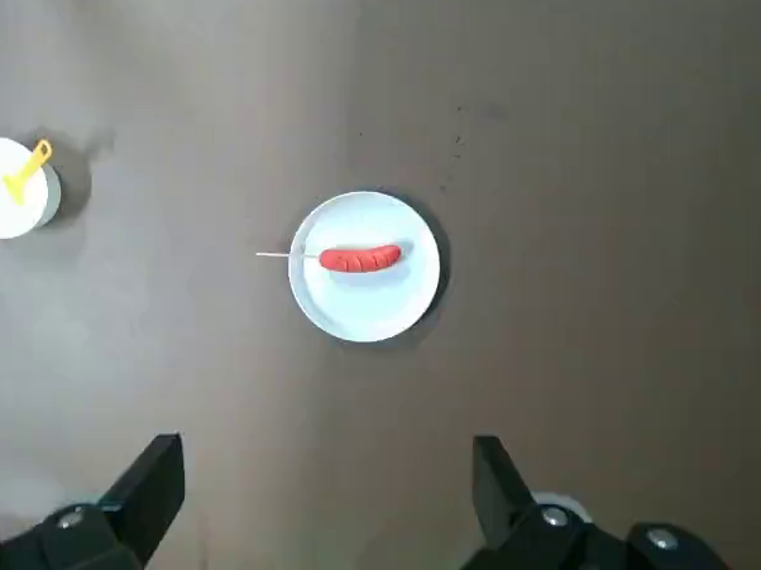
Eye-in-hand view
forward distance from the fingertips along the gripper's axis to the red sausage @ (347, 260) - 0.43 m
Wrist image vertical direction from the gripper axis for the red sausage @ (347, 260) - up
